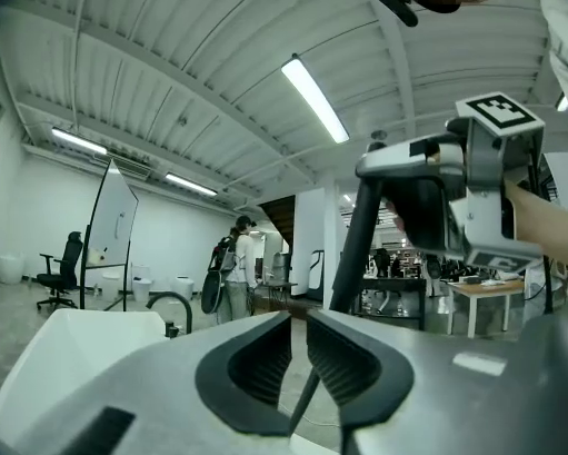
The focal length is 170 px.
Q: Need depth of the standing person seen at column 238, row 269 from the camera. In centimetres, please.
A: 189 cm
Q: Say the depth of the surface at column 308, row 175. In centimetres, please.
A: 328 cm
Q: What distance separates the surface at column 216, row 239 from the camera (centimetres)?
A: 514 cm
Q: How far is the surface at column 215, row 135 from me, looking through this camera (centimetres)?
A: 247 cm
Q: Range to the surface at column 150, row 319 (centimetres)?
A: 91 cm
